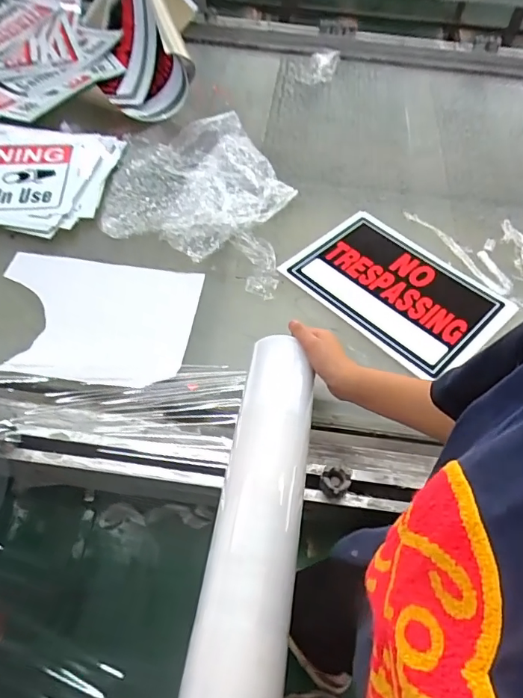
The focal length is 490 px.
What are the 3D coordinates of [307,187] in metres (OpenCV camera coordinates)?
(0.098, -0.346, 1.040)

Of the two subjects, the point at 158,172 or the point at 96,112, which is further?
the point at 96,112

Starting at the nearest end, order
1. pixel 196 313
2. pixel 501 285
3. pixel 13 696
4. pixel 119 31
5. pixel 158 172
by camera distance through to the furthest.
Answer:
pixel 13 696 → pixel 196 313 → pixel 501 285 → pixel 158 172 → pixel 119 31

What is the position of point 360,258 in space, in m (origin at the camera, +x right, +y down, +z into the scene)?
(0.188, -0.172, 0.921)

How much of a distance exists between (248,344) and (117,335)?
0.701ft

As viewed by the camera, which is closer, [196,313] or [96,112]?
[196,313]

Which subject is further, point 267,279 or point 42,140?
point 42,140

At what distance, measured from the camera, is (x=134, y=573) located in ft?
1.897

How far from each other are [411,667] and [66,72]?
1.469 metres

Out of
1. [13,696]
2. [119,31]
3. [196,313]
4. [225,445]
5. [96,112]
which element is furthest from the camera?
[119,31]

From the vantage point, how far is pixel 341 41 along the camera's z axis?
55.56 inches

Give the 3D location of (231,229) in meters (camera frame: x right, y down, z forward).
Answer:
(-0.058, -0.230, 0.933)

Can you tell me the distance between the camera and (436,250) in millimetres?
956

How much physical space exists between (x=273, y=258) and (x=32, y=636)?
0.650 m

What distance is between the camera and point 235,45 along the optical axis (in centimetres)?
143.6

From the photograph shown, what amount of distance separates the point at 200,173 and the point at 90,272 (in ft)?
1.035

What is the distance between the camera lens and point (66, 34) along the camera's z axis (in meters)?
1.379

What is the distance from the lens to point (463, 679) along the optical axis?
0.211 m

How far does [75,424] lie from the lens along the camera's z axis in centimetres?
68.7

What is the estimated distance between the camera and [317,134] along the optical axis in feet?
3.856

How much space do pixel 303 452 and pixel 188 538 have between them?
18.1 centimetres

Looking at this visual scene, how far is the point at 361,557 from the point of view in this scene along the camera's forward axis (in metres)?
0.514

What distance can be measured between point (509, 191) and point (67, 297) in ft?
3.233
